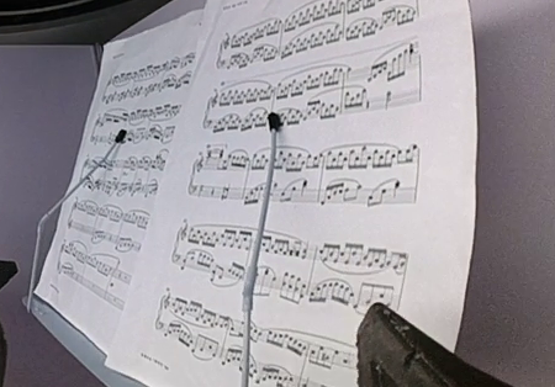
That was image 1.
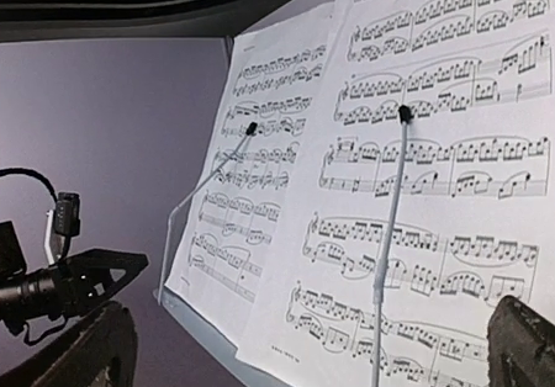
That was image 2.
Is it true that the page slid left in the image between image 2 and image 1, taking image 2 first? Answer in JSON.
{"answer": "yes"}

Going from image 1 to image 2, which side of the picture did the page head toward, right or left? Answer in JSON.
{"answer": "right"}

